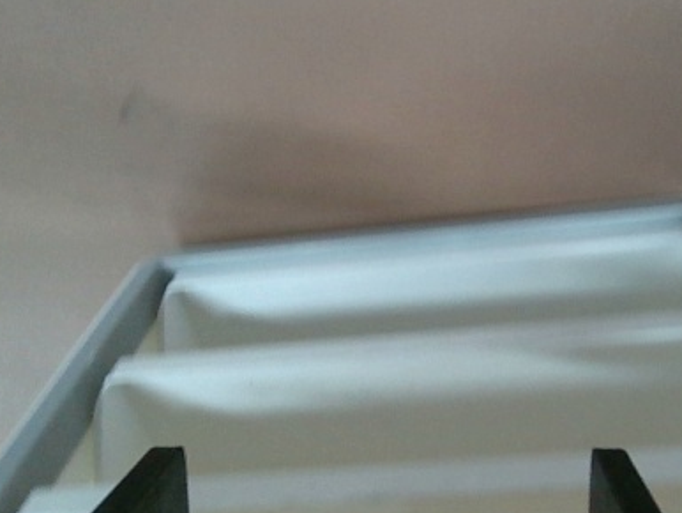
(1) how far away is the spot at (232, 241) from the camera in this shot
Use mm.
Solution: 362 millimetres
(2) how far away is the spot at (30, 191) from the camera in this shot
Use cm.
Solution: 36.5 centimetres
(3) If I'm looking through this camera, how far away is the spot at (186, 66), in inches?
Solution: 12.3 inches
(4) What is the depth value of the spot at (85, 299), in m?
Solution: 0.400 metres
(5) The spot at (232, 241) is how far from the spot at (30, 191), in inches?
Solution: 4.0 inches
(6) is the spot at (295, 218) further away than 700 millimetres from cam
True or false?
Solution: False
